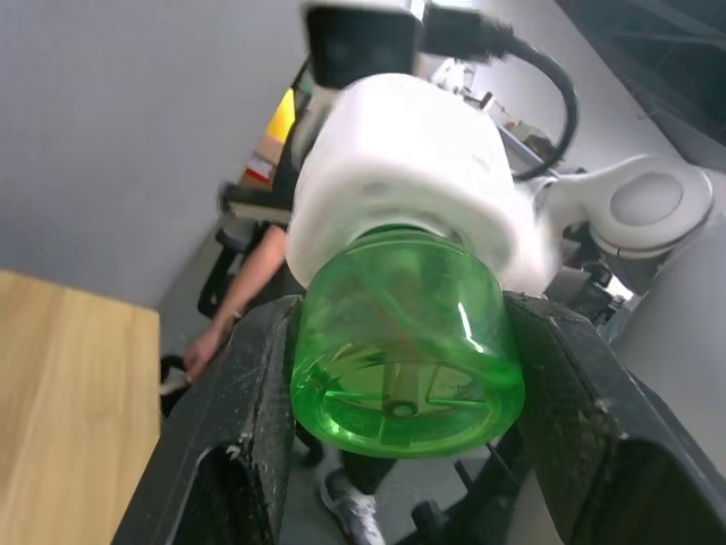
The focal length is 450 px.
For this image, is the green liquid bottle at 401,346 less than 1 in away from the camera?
No
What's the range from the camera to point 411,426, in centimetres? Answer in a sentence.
The distance from the camera to point 411,426 is 9 cm.
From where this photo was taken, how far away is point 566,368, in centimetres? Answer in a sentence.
The range from the camera to point 566,368 is 7 cm.
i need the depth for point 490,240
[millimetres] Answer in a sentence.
Point 490,240 has a depth from the camera of 103 mm.
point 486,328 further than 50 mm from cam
Yes
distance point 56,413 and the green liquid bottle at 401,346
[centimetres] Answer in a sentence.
In the real scene, point 56,413 and the green liquid bottle at 401,346 are separated by 38 cm, point to point.
